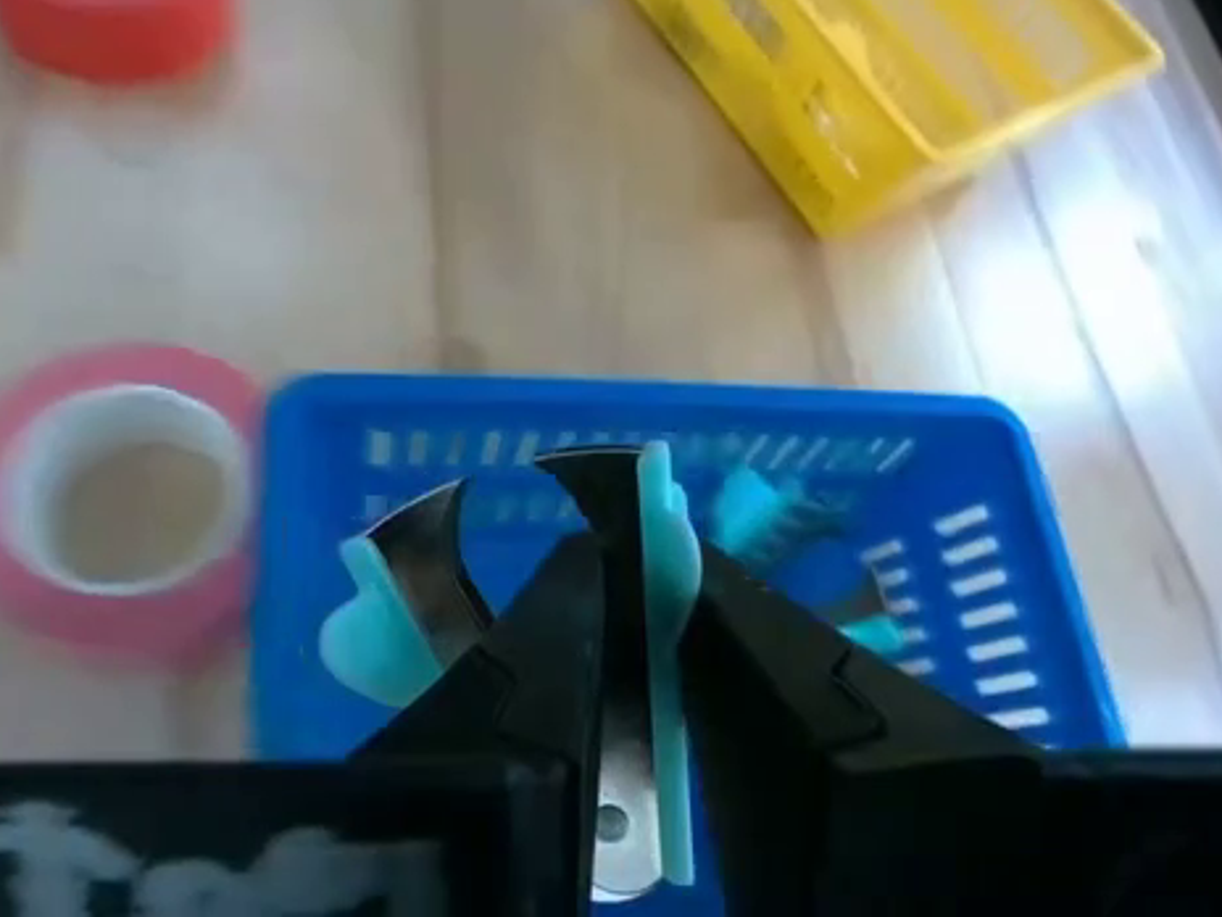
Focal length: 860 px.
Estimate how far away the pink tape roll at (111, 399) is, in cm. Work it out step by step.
Actual size ~ 6.1 cm
Edge pixels: (91, 655), (115, 347)
Size in the image = sqrt((115 - 91)**2 + (655 - 347)**2) = 309 px
Depth = focal length * actual size / size in the image = 860 * 6.1 / 309 = 17.0 cm
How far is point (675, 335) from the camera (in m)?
0.242
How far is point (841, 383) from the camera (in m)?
0.251
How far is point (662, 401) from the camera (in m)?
0.165
